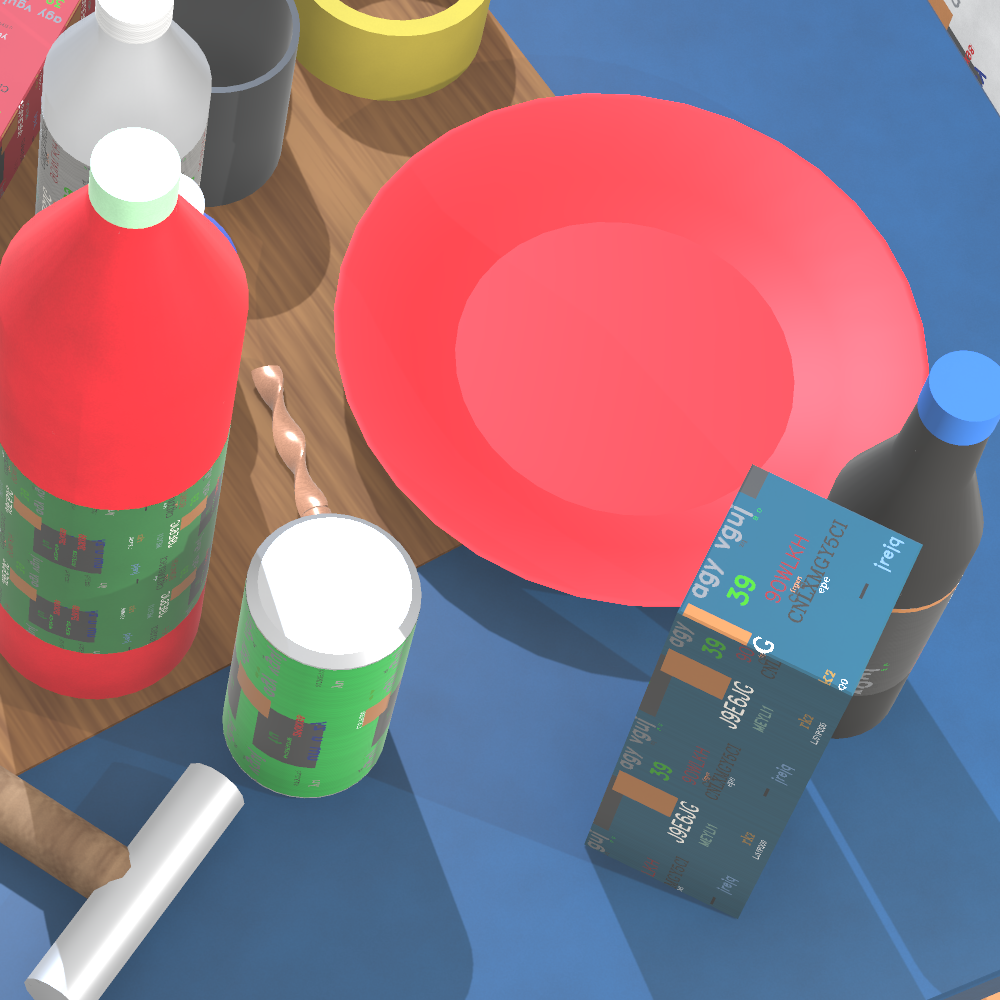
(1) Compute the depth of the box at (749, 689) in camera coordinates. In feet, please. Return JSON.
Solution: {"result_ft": 4.2}
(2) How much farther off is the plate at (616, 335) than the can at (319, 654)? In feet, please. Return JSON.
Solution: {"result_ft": 0.7}
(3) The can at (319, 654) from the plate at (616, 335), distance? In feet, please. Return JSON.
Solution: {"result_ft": 0.9}
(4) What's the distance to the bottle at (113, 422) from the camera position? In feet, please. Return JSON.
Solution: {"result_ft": 4.1}
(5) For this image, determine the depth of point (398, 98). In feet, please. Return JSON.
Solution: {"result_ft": 5.2}
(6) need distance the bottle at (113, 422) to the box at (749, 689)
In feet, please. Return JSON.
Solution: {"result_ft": 0.8}
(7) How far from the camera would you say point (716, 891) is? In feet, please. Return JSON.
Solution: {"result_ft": 4.6}
